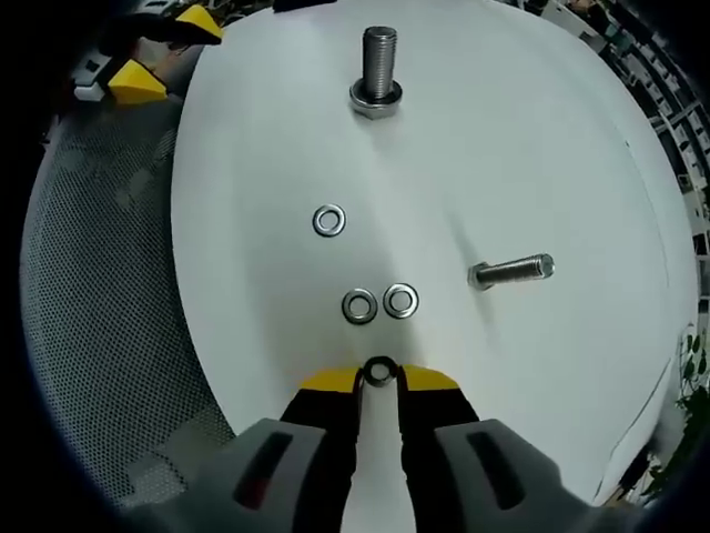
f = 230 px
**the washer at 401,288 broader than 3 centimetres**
No

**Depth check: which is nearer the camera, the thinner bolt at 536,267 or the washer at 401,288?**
The thinner bolt

